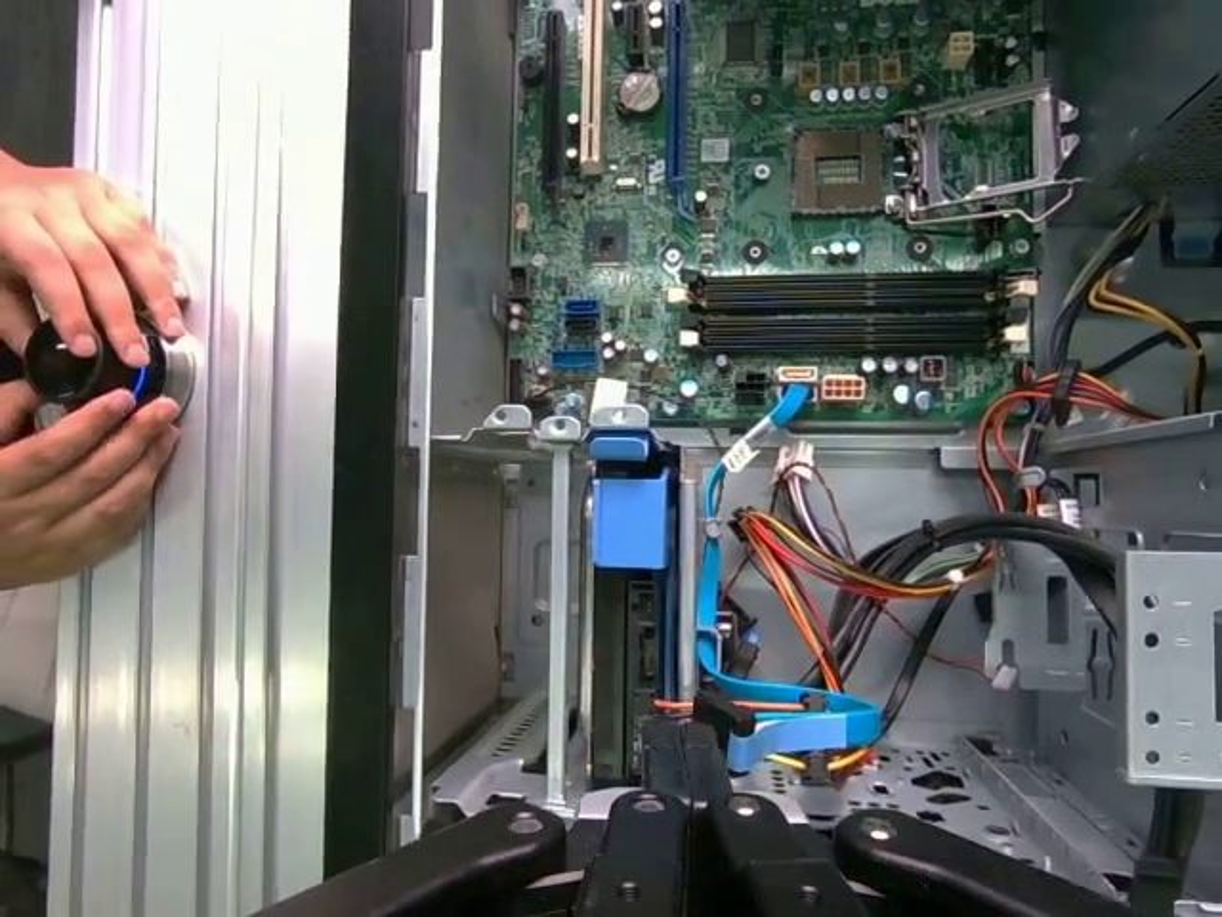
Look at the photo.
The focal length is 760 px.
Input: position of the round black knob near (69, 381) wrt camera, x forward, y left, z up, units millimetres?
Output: (384, 278, 44)
